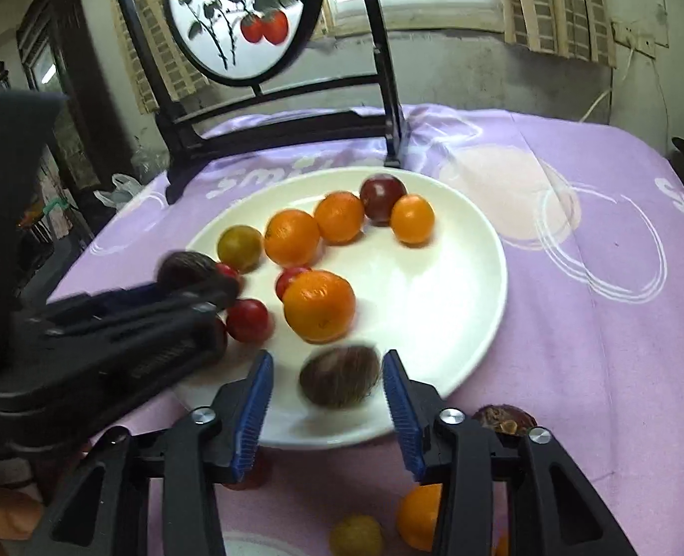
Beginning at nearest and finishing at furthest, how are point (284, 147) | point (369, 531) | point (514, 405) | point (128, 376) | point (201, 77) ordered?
point (128, 376), point (369, 531), point (514, 405), point (284, 147), point (201, 77)

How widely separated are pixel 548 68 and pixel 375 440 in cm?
104.3

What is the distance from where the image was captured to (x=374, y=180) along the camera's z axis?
25.0 centimetres

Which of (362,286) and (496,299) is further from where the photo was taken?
(362,286)

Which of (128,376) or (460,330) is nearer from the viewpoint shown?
(128,376)

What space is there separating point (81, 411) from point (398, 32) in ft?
3.361

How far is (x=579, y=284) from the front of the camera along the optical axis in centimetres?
17.9

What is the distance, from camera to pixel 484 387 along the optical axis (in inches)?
6.20

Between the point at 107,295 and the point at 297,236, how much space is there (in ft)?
0.450

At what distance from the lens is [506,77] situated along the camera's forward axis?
0.686m

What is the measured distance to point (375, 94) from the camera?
86.5 centimetres

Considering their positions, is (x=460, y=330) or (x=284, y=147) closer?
(x=460, y=330)

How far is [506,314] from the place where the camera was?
18.5 centimetres

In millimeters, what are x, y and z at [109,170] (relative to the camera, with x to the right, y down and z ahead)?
(-1116, -524, 1105)

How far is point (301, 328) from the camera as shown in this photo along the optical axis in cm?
18.0

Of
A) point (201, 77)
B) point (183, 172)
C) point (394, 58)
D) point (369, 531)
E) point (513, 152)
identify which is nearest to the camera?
point (369, 531)

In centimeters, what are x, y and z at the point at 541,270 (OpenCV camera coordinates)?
(15.2, -0.6, 19.8)

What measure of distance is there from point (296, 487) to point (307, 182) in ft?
0.866

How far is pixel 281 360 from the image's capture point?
0.191m

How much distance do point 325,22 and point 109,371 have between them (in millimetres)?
1023

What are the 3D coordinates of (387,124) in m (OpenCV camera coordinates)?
(0.051, -0.170, 0.307)

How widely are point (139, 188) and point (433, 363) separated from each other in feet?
3.967

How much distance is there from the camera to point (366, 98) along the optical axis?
0.881m
